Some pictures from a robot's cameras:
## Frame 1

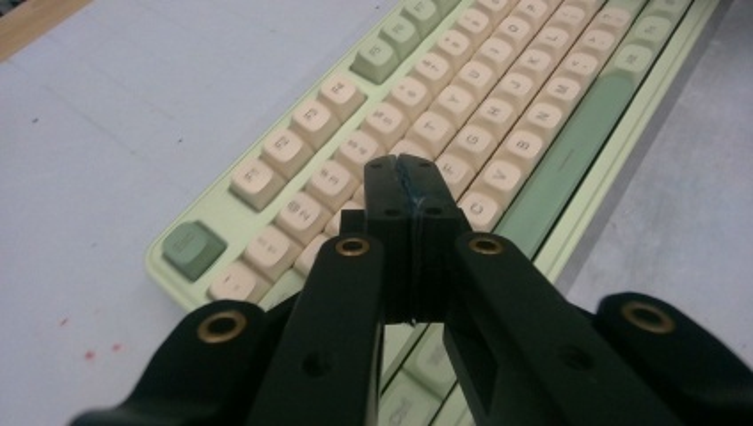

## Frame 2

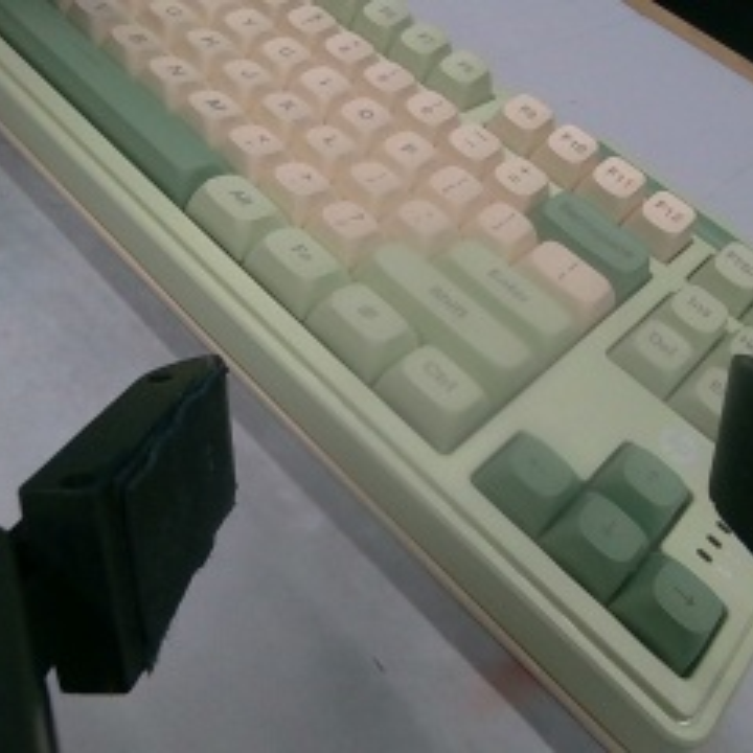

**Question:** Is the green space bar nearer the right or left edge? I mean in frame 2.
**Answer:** left

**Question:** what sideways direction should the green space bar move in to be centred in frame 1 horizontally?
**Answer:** left

